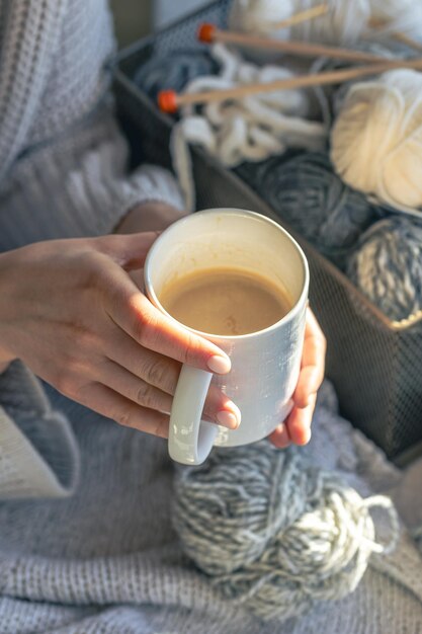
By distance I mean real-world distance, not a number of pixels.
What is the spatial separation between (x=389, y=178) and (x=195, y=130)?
0.23 m

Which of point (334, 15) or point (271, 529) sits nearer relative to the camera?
point (271, 529)

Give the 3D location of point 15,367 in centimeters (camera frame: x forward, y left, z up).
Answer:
(69, 17, -4)

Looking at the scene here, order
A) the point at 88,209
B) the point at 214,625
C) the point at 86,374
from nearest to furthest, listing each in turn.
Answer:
the point at 86,374
the point at 214,625
the point at 88,209

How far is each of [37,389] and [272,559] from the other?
254mm

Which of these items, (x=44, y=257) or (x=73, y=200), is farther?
(x=73, y=200)

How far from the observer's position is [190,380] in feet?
1.48

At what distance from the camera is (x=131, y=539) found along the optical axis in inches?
29.1

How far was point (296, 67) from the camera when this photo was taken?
90 cm

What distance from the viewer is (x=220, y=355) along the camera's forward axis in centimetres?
44

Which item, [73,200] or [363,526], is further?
[73,200]

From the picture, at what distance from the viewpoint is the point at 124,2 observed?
3.71ft

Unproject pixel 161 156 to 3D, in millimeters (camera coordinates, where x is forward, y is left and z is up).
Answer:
(941, 59, 191)

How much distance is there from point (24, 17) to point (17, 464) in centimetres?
41

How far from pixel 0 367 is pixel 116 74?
0.42m

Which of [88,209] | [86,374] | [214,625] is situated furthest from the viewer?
[88,209]

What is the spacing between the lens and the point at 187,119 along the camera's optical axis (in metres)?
0.85

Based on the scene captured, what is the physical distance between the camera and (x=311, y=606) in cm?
67

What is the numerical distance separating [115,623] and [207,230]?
0.34 metres

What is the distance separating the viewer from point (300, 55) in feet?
2.90

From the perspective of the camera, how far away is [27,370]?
692 mm

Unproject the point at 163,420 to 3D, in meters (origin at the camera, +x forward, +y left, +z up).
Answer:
(0.55, 0.03, -0.07)

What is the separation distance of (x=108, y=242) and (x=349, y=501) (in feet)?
1.01
